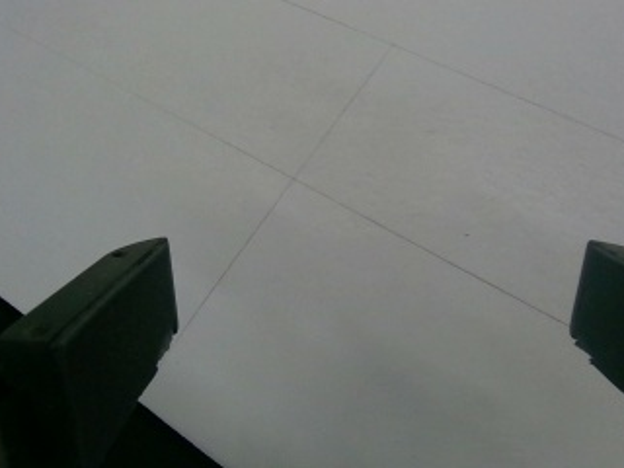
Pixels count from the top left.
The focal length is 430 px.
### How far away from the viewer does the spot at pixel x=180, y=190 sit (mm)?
197mm

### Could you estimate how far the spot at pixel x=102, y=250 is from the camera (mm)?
189mm

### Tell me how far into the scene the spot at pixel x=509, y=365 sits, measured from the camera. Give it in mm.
156mm

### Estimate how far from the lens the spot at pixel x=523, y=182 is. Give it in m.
0.184m

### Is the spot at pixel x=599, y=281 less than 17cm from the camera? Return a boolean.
true

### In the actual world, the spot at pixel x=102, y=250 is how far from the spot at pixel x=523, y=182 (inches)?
7.4in

